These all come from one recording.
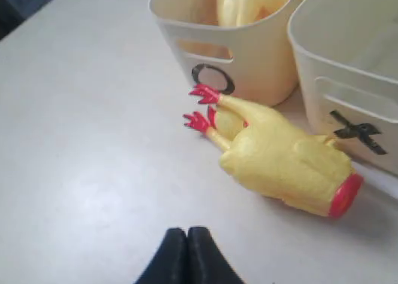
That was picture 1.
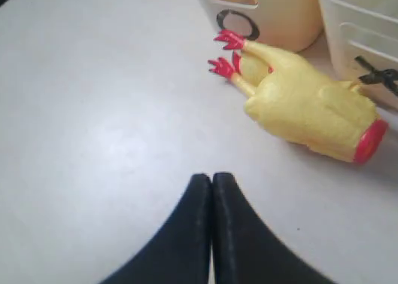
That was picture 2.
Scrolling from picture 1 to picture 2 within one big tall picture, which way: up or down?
down
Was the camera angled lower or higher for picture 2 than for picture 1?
lower
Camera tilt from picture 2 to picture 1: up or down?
up
